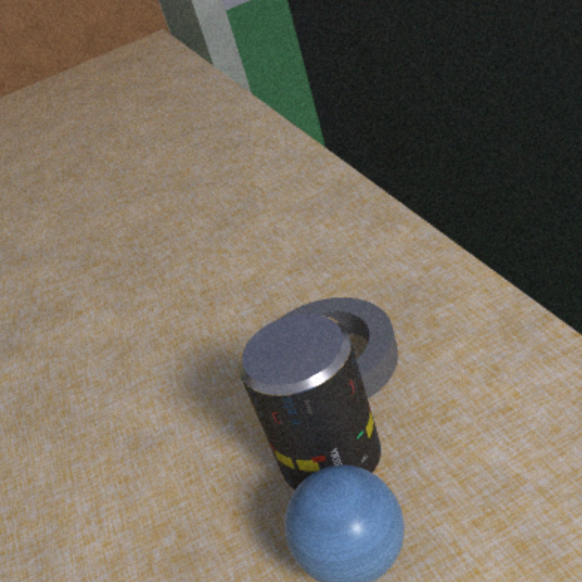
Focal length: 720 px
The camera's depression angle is 35°.
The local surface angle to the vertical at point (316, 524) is 54°.
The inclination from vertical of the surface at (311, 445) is 0°.
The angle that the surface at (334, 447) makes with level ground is 90°.
